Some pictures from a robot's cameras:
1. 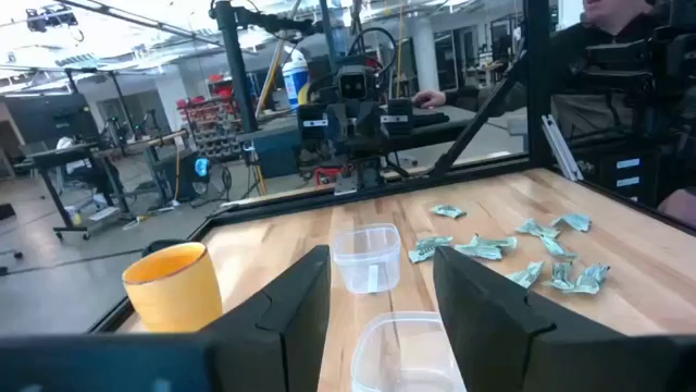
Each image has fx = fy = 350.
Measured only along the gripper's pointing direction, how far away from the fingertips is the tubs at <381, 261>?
29.4 centimeters.
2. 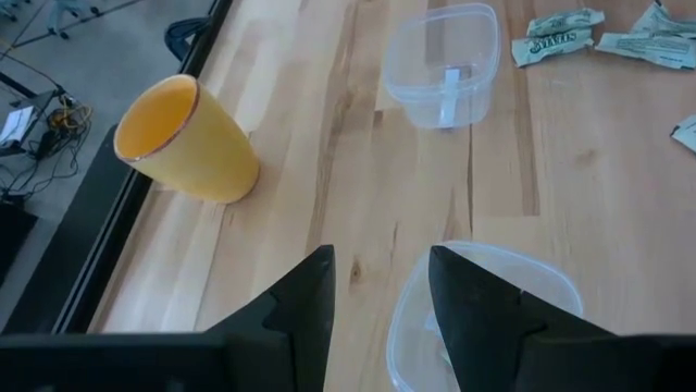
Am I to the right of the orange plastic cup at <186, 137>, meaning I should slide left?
Yes.
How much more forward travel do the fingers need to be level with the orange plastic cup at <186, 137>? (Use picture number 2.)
16.5 centimeters.
